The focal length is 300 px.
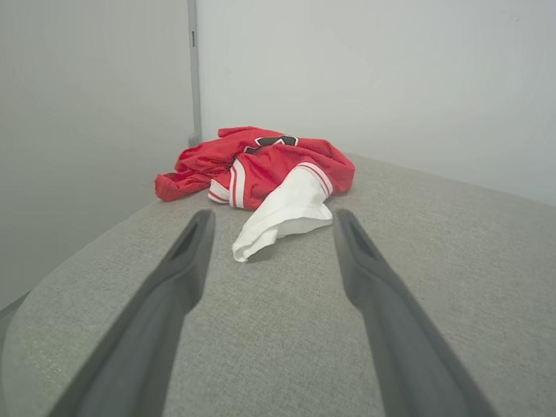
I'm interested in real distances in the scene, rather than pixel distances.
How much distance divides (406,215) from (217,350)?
0.262 m

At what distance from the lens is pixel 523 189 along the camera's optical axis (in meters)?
0.594

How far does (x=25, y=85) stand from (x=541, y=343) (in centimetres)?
74.4

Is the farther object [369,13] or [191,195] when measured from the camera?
[369,13]

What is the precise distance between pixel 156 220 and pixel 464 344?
32.7 cm

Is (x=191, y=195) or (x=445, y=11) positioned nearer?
(x=191, y=195)

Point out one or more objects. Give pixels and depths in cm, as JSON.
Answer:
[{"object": "garment", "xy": [260, 171], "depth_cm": 37.6}]

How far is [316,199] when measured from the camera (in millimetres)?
327

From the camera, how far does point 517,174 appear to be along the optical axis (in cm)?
58.8

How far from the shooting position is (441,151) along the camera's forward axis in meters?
0.640

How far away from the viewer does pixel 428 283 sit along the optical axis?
0.271 m

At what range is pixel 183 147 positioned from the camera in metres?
0.892

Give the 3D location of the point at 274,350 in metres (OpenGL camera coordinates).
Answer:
(-0.003, -0.106, -0.226)

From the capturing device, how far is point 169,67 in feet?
2.429

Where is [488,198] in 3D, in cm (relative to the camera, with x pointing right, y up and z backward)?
(30.6, 1.4, -42.6)

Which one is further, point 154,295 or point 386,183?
point 386,183

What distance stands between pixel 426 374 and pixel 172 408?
20.3 cm

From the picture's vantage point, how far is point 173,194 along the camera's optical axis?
38.8 cm
